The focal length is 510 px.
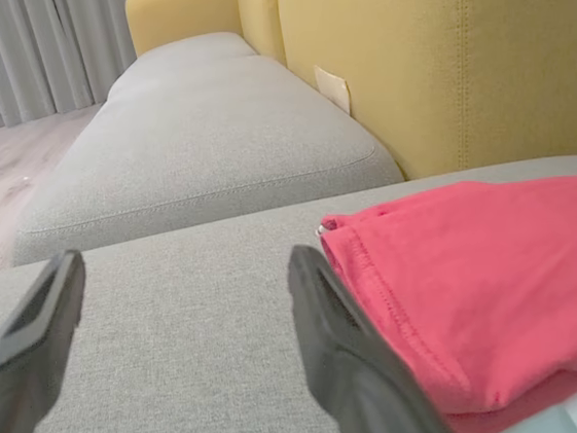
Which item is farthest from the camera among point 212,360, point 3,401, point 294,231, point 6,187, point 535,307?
point 6,187

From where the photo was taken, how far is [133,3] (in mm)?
2752

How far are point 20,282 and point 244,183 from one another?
1.077 feet

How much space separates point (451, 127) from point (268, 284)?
38.7cm

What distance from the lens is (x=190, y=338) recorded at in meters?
0.301

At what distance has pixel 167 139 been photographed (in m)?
0.825

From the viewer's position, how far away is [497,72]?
0.599 meters

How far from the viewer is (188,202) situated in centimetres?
66.0

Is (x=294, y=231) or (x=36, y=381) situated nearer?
(x=36, y=381)

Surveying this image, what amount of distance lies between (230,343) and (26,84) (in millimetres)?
3895

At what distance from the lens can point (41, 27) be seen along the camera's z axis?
3.395 metres

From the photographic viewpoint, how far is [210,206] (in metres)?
0.660

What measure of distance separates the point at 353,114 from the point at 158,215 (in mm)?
452

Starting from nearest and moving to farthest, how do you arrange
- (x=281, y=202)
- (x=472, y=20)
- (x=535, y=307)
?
(x=535, y=307) < (x=472, y=20) < (x=281, y=202)

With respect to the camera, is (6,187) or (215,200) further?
(6,187)

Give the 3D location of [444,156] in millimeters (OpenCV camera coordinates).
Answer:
(184, -72, 667)

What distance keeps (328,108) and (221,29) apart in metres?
2.108

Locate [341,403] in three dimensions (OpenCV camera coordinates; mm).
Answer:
(8, 30, 83)

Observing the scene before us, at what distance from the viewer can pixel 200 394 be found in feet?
0.851

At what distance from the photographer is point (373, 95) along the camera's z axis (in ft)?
2.739

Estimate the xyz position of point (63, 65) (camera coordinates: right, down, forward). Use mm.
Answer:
(-1653, -1132, 3528)

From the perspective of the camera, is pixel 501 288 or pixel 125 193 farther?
pixel 125 193

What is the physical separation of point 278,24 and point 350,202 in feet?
4.351
